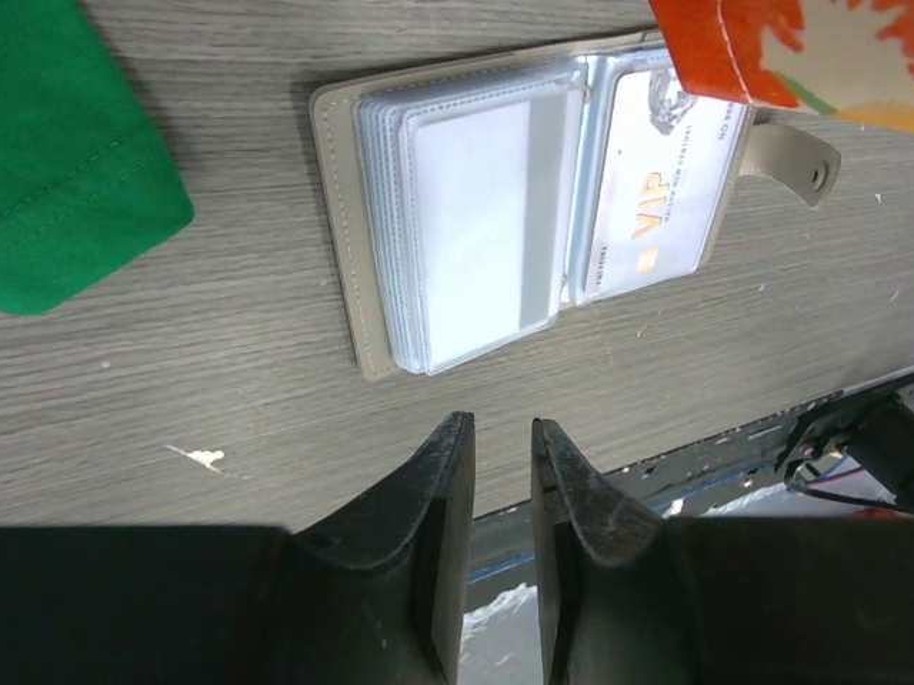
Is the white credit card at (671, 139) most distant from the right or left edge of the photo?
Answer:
left
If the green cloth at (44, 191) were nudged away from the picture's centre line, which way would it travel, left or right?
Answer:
left
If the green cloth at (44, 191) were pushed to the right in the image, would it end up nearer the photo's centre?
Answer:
yes
